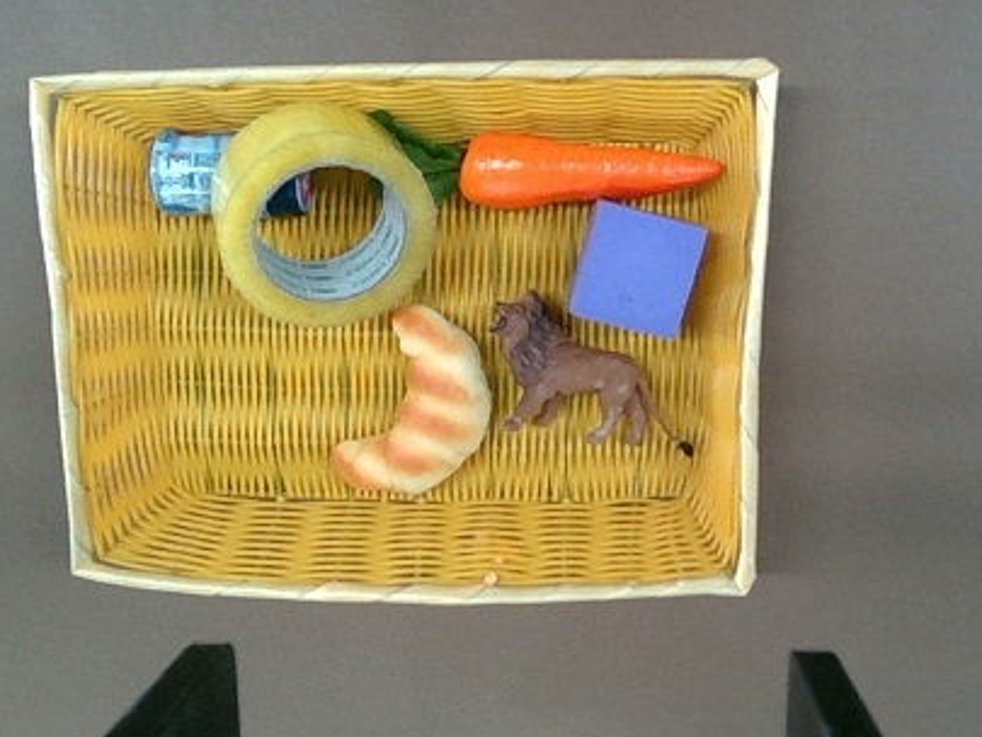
* **the tape breadth:** 0.11 meters
* **the tape depth (from camera):** 0.47 meters
* **depth to the yellow basket:** 0.49 meters
